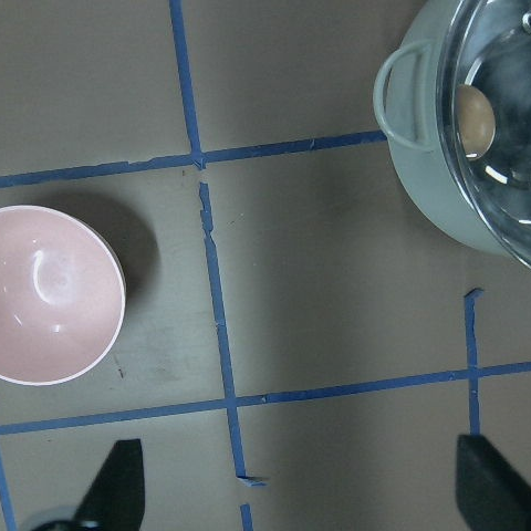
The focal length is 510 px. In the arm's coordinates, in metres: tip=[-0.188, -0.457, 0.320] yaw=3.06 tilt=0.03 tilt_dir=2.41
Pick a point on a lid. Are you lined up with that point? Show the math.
Lid: at (522, 80)
Where the gripper would land: (263, 283)
Gap right in the image ≈ 0.214 m
Gap up in the image ≈ 0.170 m
Image right, in the arm's axes = (cos(yaw), sin(yaw)) = (cos(3.06), sin(3.06)) = (-0.997, 0.082)
Image up, in the arm's axes = (-sin(yaw), cos(yaw)) = (-0.082, -0.997)
Move = gap right * image right + gap up * image up = 0.214 * (-0.997, 0.082) + 0.170 * (-0.082, -0.997) = (-0.227, -0.152) m
Target = tip + move = (-0.188, -0.457) + (-0.227, -0.152) = (-0.415, -0.609) m
Distance to move = sqrt((-0.227)^2 + (-0.152)^2) = 0.273 m
Lined up (within 0.02 m)? 0.273 >= 0.02, so no
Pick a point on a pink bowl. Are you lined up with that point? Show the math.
Pink bowl: at (33, 284)
Where the gripper would land: (263, 283)
Gap right in the image ≈ -0.210 m
Gap up in the image ≈ 0.007 m
Image right, in the arm's axes = (cos(yaw), sin(yaw)) = (cos(3.06), sin(3.06)) = (-0.997, 0.082)
Image up, in the arm's axes = (-sin(yaw), cos(yaw)) = (-0.082, -0.997)
Move = gap right * image right + gap up * image up = -0.210 * (-0.997, 0.082) + 0.007 * (-0.082, -0.997) = (0.209, -0.024) m
Target = tip + move = (-0.188, -0.457) + (0.209, -0.024) = (0.021, -0.481) m
Distance to move = sqrt(0.209^2 + (-0.024)^2) = 0.210 m
Lined up (within 0.02 m)? 0.210 >= 0.02, so no
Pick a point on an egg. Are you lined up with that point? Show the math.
Egg: at (476, 113)
Where the gripper would land: (263, 283)
Gap right in the image ≈ 0.159 m
Gap up in the image ≈ 0.138 m
Image right, in the arm's axes = (cos(yaw), sin(yaw)) = (cos(3.06), sin(3.06)) = (-0.997, 0.082)
Image up, in the arm's axes = (-sin(yaw), cos(yaw)) = (-0.082, -0.997)
Move = gap right * image right + gap up * image up = 0.159 * (-0.997, 0.082) + 0.138 * (-0.082, -0.997) = (-0.170, -0.125) m
Target = tip + move = (-0.188, -0.457) + (-0.170, -0.125) = (-0.358, -0.582) m
Distance to move = sqrt((-0.170)^2 + (-0.125)^2) = 0.211 m
Lined up (within 0.02 m)? 0.211 >= 0.02, so no
